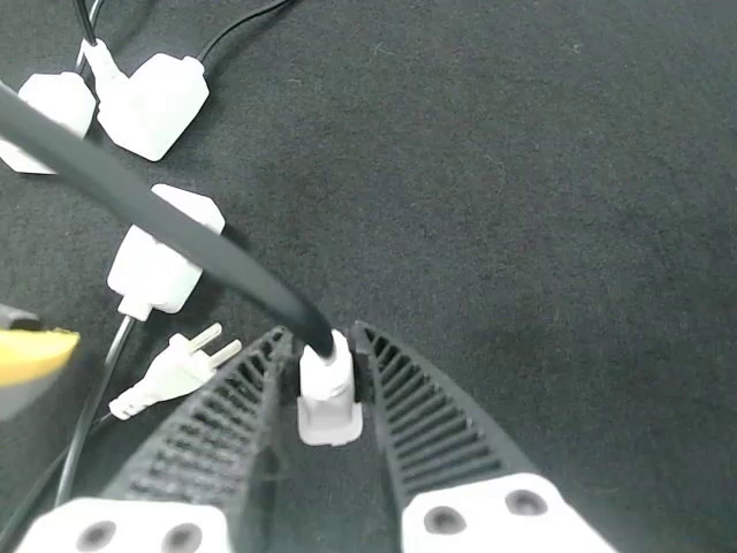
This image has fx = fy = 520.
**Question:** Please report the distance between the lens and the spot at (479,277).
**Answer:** 0.216 m.

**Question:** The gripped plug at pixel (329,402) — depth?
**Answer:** 0.119 m.

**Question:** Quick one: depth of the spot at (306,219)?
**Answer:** 0.232 m.

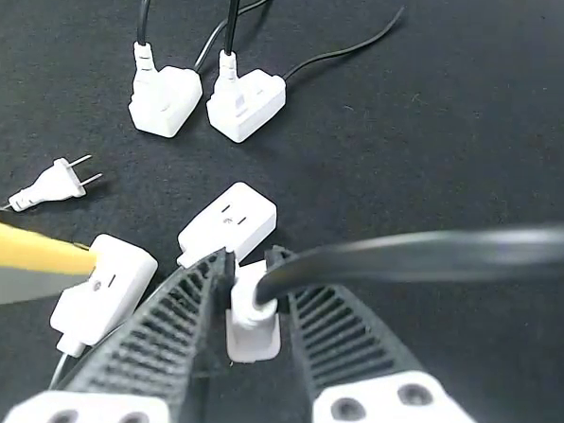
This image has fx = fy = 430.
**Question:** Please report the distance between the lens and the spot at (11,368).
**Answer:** 0.203 m.

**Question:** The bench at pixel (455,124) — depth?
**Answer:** 0.278 m.

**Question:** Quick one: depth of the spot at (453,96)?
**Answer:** 0.292 m.

